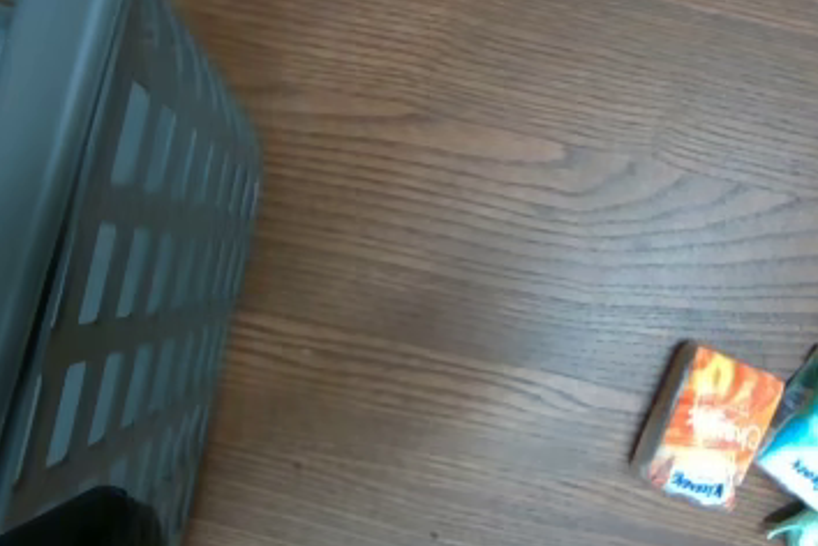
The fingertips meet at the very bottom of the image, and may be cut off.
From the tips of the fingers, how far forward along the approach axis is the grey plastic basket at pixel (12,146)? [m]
0.041 metres along the approach axis.
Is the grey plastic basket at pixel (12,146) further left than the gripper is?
yes
